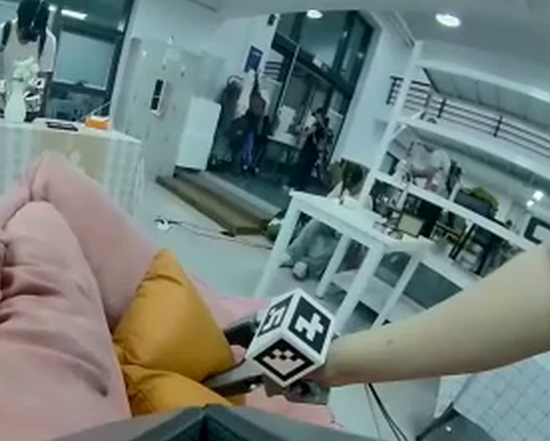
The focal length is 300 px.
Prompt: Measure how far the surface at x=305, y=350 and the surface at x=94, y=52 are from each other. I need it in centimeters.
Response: About 432.6 centimeters

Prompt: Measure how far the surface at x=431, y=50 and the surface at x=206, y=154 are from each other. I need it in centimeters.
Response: About 407.8 centimeters

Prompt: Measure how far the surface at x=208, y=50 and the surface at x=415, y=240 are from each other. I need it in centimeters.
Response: About 375.5 centimeters

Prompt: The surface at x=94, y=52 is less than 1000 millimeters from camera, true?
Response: No

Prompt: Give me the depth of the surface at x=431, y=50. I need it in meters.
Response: About 4.705 meters

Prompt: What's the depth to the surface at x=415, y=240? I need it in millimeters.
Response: About 1625 millimeters

